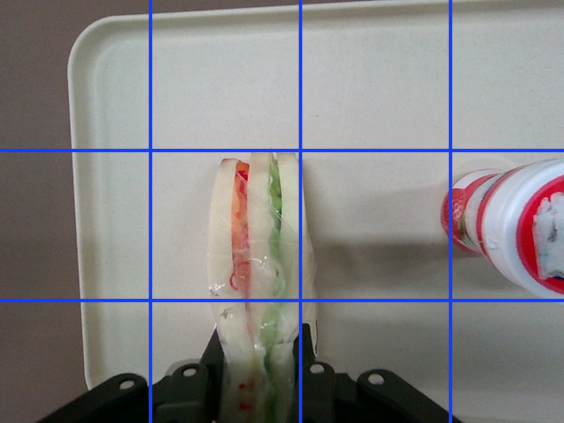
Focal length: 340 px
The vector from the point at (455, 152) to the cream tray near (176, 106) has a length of 17.3cm.
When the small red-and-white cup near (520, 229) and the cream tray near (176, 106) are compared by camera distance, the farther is the cream tray.
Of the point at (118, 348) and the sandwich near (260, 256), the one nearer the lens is the sandwich near (260, 256).
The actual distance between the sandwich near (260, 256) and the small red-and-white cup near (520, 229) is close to 10.0cm.
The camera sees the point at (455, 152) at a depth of 19.9cm.
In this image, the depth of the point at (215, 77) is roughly 21.3cm.
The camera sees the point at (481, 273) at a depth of 20.4cm.
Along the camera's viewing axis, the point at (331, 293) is 21.6cm out.
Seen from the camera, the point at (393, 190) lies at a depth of 20.6cm.
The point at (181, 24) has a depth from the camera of 21.1cm.
